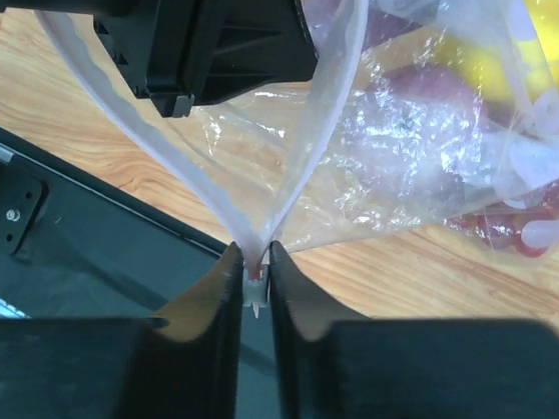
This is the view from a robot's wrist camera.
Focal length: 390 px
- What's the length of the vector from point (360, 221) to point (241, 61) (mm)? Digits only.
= 157
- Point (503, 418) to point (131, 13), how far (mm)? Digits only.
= 126
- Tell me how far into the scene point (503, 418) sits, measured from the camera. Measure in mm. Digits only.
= 29
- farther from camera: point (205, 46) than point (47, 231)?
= no
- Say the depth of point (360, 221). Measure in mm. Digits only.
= 285
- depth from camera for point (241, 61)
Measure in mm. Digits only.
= 168
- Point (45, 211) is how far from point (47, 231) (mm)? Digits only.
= 18
